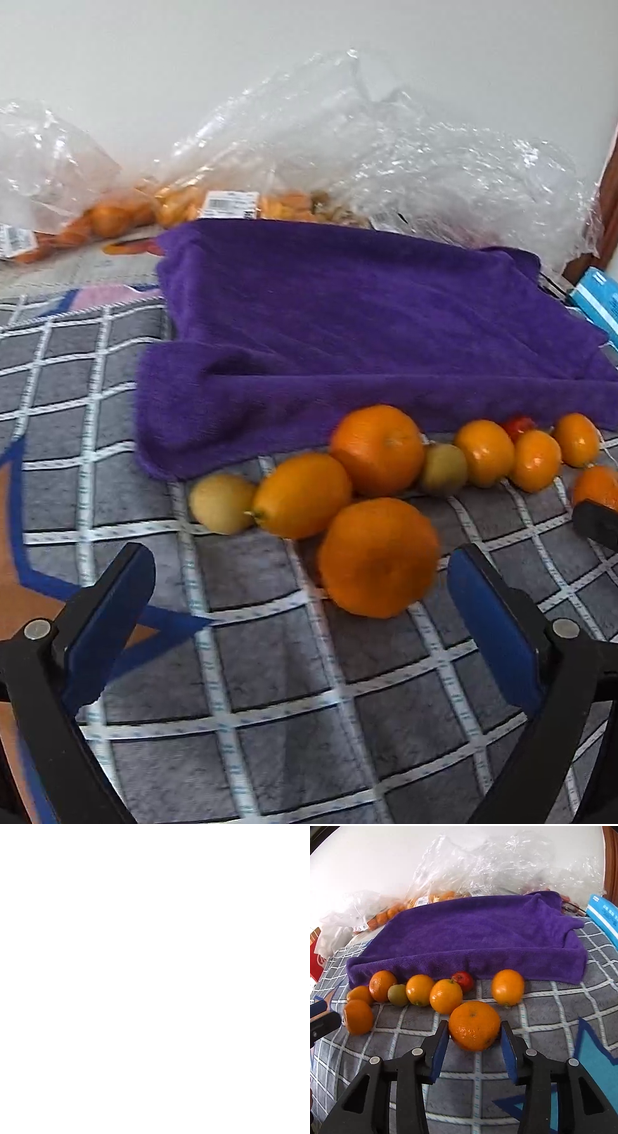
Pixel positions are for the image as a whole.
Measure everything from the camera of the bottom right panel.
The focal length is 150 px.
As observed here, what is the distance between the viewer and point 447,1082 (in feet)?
0.306

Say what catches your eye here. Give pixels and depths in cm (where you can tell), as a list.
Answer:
- large mandarin (474, 1026): 9.6 cm
- red box (311, 961)
- small red fruit (463, 980): 14.8 cm
- blue tissue pack (616, 927)
- purple towel (483, 937): 21.5 cm

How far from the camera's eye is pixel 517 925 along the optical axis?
0.225 meters

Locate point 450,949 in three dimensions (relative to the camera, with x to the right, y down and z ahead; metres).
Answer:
(-0.019, -0.045, 0.210)

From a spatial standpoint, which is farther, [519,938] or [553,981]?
[519,938]

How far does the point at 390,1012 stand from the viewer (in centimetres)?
15.6

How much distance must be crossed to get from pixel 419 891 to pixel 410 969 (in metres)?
0.318

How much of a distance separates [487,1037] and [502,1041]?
0.013 metres

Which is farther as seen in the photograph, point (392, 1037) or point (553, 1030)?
point (392, 1037)

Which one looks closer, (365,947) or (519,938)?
(519,938)

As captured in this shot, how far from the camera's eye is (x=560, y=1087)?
0.161 feet

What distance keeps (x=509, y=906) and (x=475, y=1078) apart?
0.302 metres

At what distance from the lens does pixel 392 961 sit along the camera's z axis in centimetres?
16.5

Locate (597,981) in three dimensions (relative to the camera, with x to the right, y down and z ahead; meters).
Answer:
(0.159, -0.001, 0.121)

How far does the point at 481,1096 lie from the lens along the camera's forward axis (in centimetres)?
8.1

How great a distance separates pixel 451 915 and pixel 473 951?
0.191 metres

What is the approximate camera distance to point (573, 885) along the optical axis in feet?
0.839

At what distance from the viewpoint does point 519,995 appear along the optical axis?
12.3 cm
